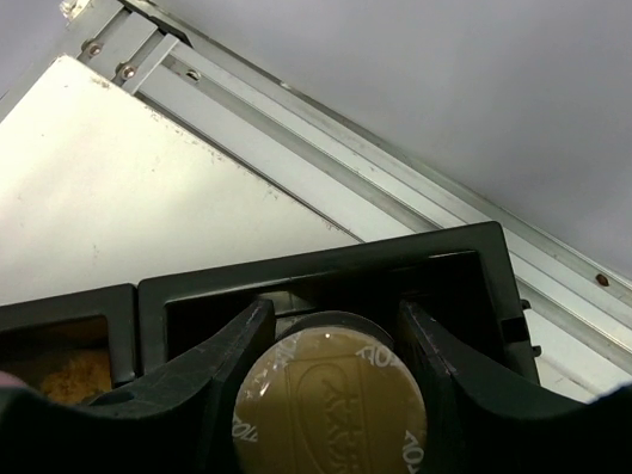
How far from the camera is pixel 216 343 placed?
0.106 meters

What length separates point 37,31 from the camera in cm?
29.5

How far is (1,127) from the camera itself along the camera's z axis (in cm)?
27.3

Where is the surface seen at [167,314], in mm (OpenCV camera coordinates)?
(-47, 25, 152)

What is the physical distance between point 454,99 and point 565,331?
0.124 meters

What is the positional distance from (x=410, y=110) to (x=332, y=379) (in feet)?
0.629

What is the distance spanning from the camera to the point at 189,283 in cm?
15.4

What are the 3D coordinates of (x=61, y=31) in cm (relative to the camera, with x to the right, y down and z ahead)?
(-16.0, -12.9, 30.3)

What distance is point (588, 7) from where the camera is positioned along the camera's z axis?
0.130 m

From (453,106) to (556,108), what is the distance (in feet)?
0.167

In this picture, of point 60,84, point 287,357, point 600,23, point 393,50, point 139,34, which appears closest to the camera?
point 287,357

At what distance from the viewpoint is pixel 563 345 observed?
0.219 metres

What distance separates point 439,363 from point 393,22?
0.486 ft

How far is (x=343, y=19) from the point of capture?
0.686ft

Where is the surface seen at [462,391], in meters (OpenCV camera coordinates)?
(0.024, 0.025, 0.075)

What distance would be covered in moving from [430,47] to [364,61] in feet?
0.149

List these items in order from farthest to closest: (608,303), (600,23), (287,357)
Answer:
(608,303)
(600,23)
(287,357)

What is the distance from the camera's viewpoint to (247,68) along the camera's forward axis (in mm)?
296

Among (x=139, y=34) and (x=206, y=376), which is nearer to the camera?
(x=206, y=376)

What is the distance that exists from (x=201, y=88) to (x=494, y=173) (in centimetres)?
17.7

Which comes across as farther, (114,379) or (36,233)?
(36,233)

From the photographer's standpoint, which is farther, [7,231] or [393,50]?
[7,231]

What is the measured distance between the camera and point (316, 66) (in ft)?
0.855
